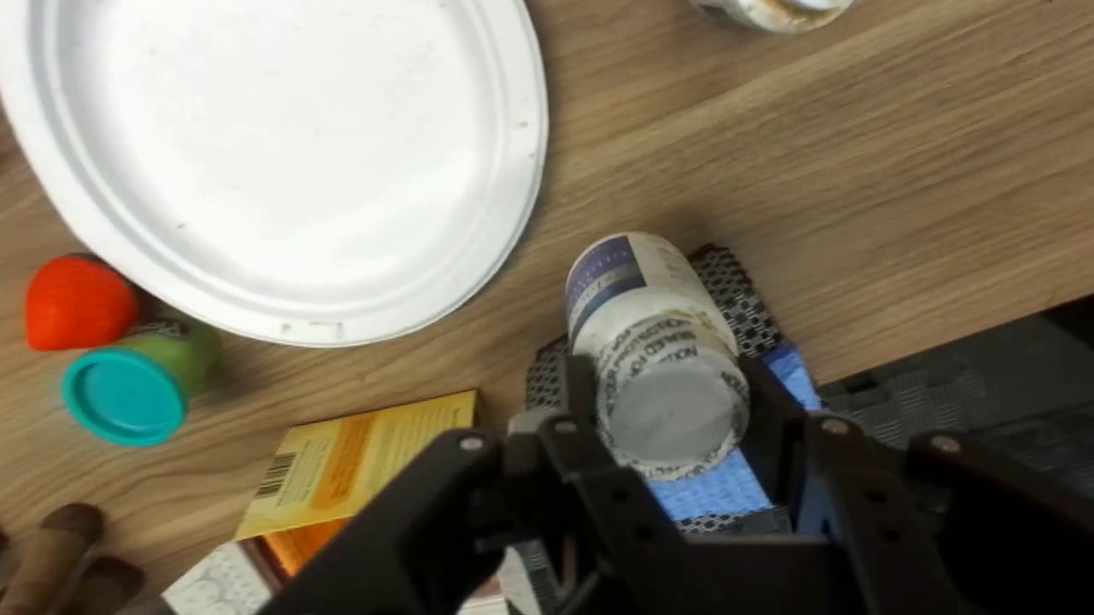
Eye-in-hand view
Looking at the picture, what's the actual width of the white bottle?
3.8 cm.
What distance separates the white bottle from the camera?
16.8 cm.
